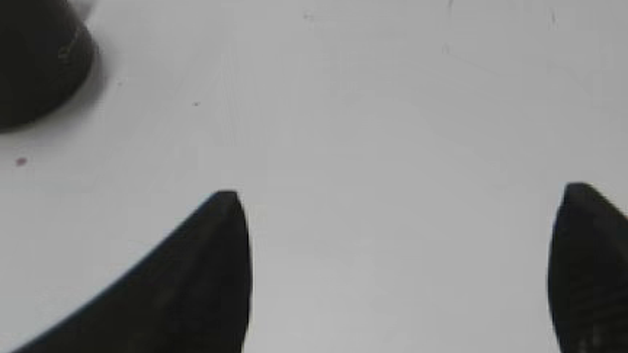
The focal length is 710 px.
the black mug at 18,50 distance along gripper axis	0.26 m
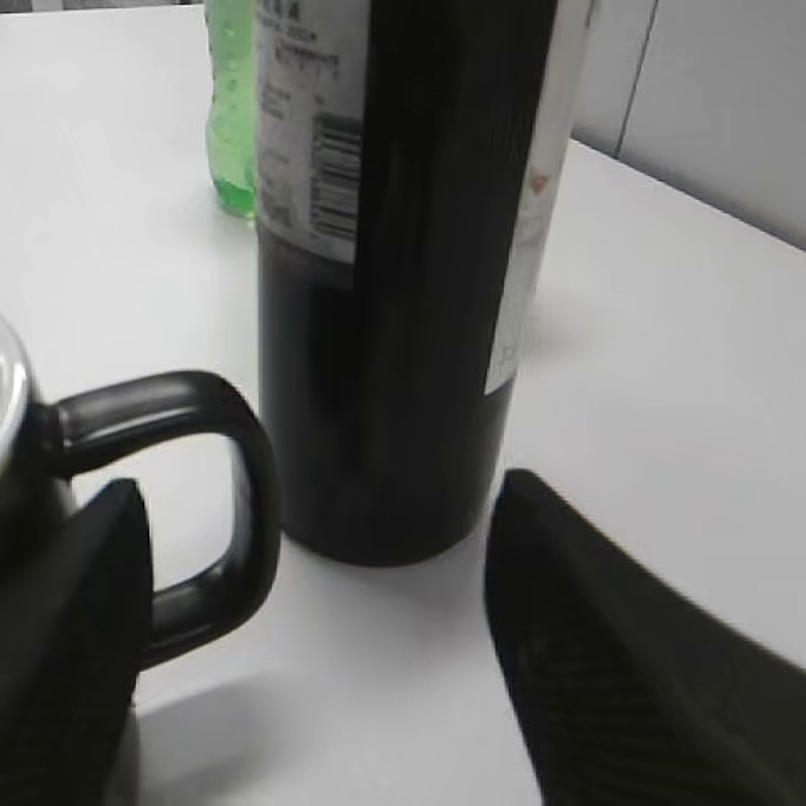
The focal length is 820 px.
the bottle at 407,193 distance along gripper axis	0.06 m
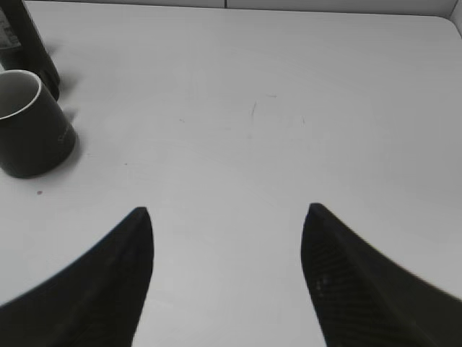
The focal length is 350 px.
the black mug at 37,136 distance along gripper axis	0.26 m
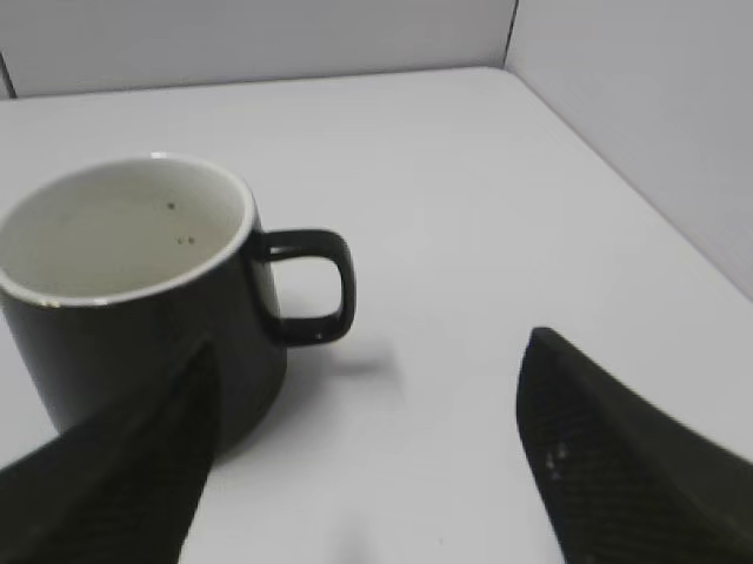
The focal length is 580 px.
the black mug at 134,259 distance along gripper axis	0.11 m
